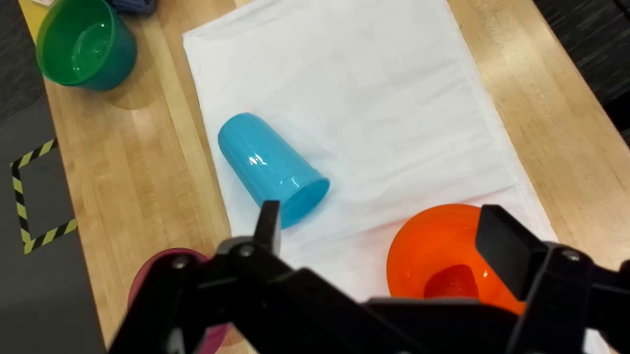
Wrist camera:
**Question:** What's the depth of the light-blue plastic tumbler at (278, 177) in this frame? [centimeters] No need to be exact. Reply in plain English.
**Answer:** The light-blue plastic tumbler at (278, 177) appears at a camera distance of 34 centimeters.

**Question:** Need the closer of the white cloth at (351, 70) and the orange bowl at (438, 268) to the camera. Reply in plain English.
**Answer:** Out of the white cloth at (351, 70) and the orange bowl at (438, 268), closest to the camera is the orange bowl.

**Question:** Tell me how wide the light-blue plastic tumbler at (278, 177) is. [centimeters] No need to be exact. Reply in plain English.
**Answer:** Edge to edge, the light-blue plastic tumbler at (278, 177) spans 6 centimeters.

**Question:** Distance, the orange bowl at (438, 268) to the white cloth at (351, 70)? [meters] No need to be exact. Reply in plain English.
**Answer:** A string stretched from the orange bowl at (438, 268) to the white cloth at (351, 70) would measure 0.23 meters.

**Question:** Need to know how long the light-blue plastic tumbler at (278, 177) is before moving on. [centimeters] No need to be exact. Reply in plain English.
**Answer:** At full length, the light-blue plastic tumbler at (278, 177) measures close to 13 centimeters.

